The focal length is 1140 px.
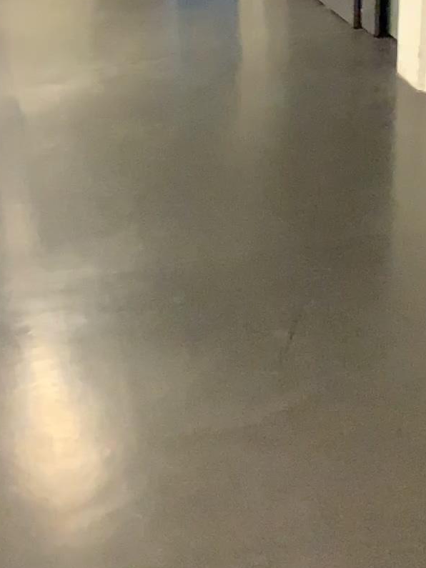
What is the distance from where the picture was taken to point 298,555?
2132mm

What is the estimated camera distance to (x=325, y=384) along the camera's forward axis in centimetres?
261

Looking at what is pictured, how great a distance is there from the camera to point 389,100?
13.7 ft

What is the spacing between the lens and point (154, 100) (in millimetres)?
4224

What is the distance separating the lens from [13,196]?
352 centimetres

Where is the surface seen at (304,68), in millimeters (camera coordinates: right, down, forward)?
(365, -867, 4531)

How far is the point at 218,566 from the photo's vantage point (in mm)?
2118

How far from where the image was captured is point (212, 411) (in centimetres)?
254

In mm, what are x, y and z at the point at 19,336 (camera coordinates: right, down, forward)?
(-466, 122, 2829)

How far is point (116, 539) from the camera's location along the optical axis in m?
2.19

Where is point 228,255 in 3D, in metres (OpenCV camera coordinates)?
(0.04, -0.08, 3.15)

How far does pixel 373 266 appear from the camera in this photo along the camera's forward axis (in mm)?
3074
